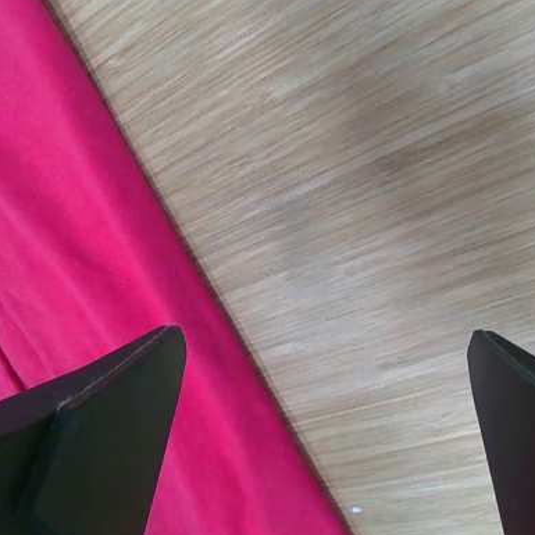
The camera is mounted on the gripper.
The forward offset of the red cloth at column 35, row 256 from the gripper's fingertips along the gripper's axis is 3.2 inches.
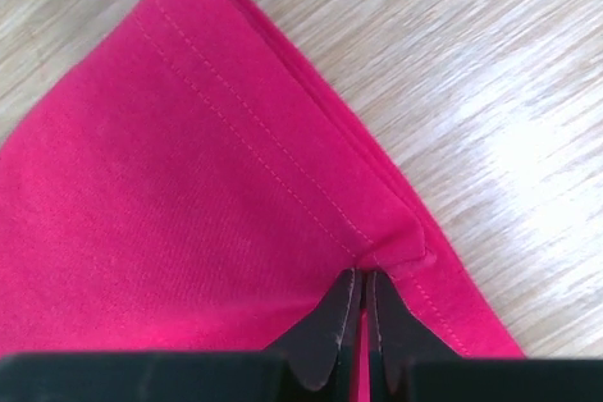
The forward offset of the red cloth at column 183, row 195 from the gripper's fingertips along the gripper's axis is 0.6 inches.
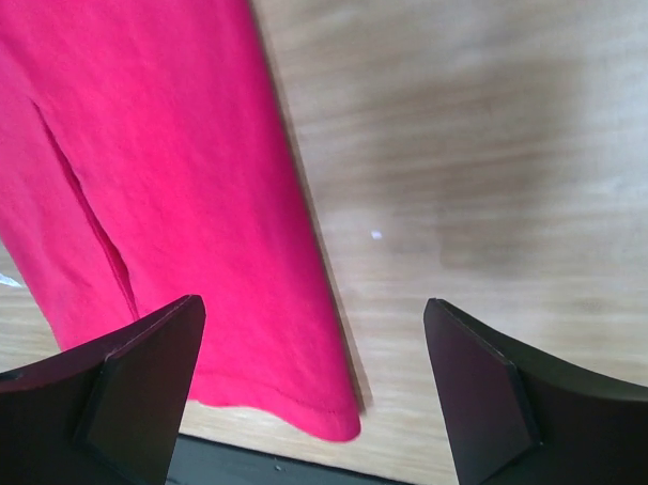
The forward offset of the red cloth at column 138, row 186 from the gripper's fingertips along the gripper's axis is 2.9 inches.
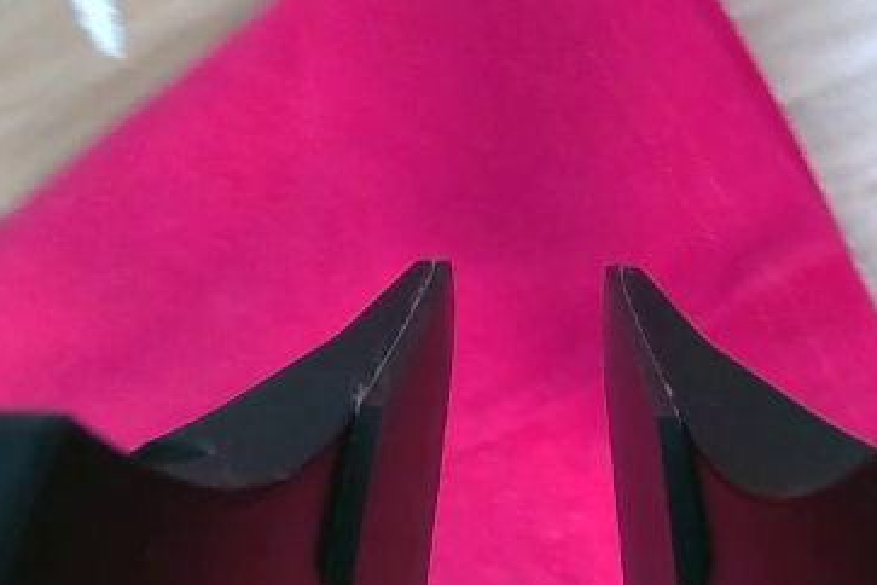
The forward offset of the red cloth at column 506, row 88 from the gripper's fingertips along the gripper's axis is 2.2 inches.
